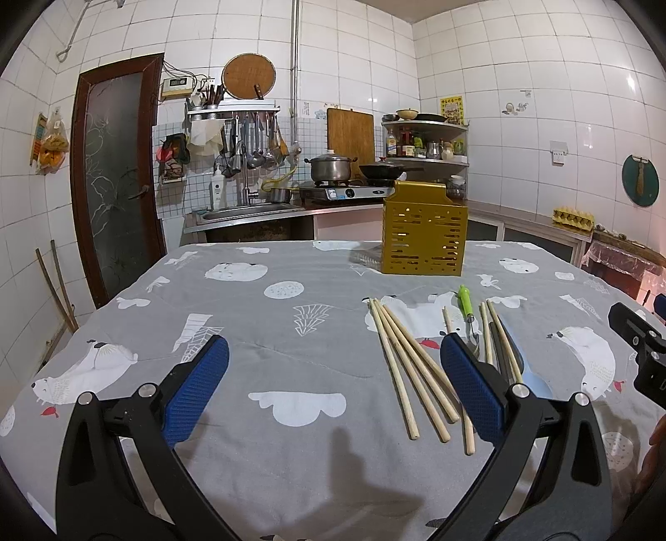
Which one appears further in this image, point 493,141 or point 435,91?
point 435,91

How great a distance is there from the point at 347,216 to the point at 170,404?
53.40 inches

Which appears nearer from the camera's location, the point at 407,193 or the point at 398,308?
the point at 398,308

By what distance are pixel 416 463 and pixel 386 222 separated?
0.367 m

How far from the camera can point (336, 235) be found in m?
1.367

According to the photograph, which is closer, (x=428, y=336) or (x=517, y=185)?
(x=428, y=336)

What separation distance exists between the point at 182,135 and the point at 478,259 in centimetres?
154.8

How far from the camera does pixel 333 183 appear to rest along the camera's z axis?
4.828 feet

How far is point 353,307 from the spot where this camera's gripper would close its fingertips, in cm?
21.7

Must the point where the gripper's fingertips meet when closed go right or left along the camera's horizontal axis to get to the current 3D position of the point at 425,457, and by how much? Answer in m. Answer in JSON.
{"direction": "right", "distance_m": 0.064}

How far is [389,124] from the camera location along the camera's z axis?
1891 mm

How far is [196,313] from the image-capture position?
313mm

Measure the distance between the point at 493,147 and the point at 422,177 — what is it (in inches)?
28.82

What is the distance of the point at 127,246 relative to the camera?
4.141ft

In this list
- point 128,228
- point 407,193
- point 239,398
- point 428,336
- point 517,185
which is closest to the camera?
point 239,398

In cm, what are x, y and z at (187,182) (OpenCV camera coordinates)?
(-89.1, -50.6, 134.6)

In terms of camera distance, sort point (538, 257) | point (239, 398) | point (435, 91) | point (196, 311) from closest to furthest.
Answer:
point (239, 398) → point (196, 311) → point (538, 257) → point (435, 91)

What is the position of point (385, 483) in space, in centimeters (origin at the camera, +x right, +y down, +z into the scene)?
(3.4, 13.9, 11.7)

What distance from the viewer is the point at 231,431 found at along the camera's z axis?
0.155m

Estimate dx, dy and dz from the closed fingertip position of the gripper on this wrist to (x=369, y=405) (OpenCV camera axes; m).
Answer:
(0.030, 0.079, 0.054)

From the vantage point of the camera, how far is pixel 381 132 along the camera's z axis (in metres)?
1.950

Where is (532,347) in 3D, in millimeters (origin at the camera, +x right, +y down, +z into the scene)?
(236, 97, 225)

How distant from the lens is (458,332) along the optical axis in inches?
10.77

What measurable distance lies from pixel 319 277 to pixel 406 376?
252 mm

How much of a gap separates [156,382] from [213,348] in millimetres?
170

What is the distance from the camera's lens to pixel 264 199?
1563 millimetres

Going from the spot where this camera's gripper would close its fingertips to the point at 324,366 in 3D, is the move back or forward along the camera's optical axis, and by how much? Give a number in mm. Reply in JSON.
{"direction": "forward", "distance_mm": 104}
